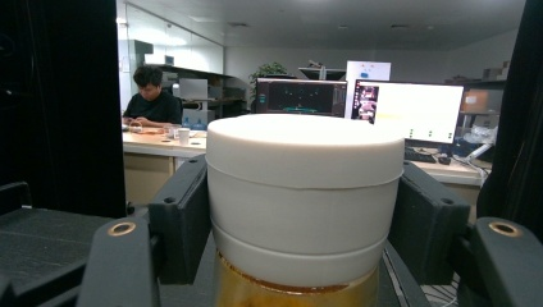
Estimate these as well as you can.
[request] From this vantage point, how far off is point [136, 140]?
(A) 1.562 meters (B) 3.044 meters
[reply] A
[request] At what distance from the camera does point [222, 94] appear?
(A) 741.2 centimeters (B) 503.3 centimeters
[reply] B
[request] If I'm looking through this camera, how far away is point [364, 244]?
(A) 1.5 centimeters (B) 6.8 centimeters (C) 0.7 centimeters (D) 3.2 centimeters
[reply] B
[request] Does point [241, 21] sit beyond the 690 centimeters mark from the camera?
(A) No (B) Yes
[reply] A
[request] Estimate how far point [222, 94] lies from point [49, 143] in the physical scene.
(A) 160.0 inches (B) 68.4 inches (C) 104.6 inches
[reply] A
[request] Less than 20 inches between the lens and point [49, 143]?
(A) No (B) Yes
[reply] A
